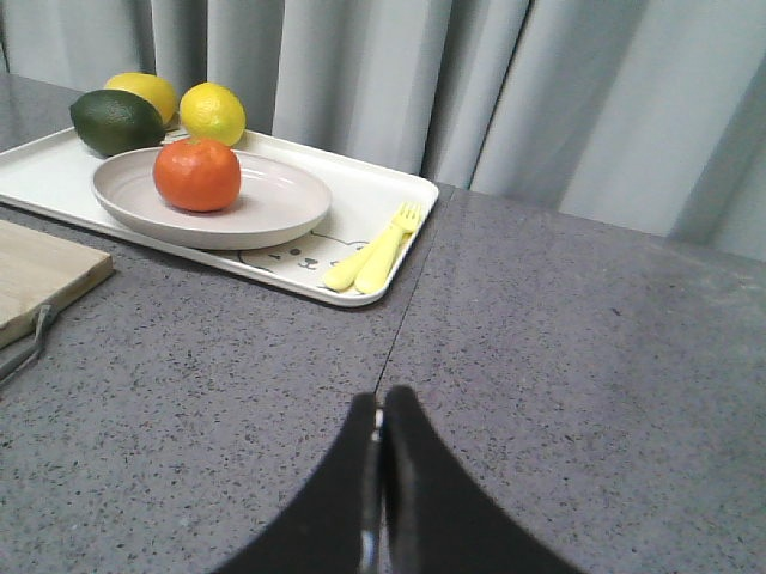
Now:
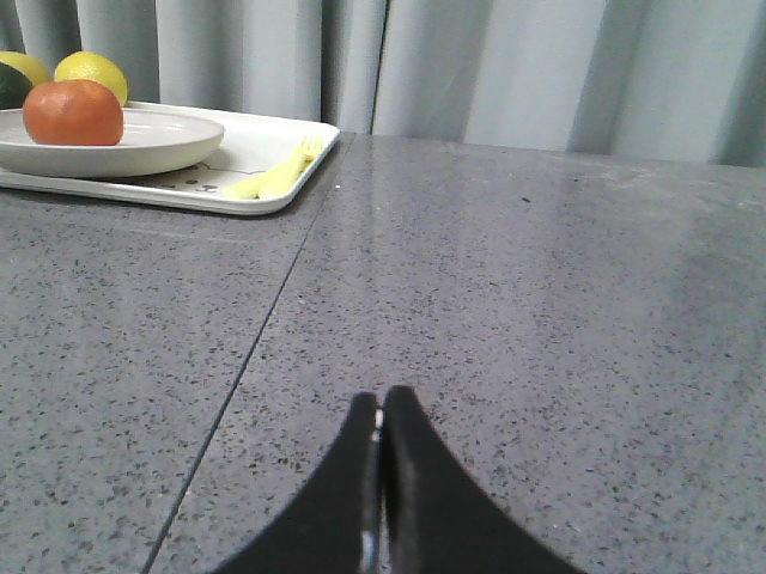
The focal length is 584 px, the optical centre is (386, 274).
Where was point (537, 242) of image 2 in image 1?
[620, 379]
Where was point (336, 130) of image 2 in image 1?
[436, 190]
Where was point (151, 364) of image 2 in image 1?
[246, 504]
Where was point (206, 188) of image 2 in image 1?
[307, 262]
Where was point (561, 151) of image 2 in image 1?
[663, 237]
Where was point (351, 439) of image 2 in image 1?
on the gripper
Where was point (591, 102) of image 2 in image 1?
[704, 196]
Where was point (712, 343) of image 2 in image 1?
out of view
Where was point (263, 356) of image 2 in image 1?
hidden
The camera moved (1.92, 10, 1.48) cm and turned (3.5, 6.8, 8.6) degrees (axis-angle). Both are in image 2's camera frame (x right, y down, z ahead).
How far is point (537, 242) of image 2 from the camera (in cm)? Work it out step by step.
In image 1: (620, 379)
Lens distortion: small
With the camera's turn undone = (620, 379) rotated by (-3.5, -6.8, -8.6) degrees = (560, 381)
Parallax in y = 381 - 242 = 139 px
Pixels from centre = 381 - 274 = 107 px
Depth = (focal length * move down - pixels from centre * move ahead) / parallax = (584 * 10 - 107 * 1.48) / 139 = (5840 - 158.36) / 139 = 5681.64 / 139 = 40.9 cm
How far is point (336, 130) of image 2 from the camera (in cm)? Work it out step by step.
In image 1: (436, 190)
Lens distortion: small
With the camera's turn undone = (436, 190) rotated by (-3.5, -6.8, -8.6) degrees = (356, 225)
Parallax in y = 225 - 130 = 95 px
Pixels from centre = 225 - 274 = -49 px
Depth = (focal length * move down - pixels from centre * move ahead) / parallax = (584 * 10 - (-49) * 1.48) / 95 = (5840 - (-72.52)) / 95 = 5912.52 / 95 = 62.2 cm
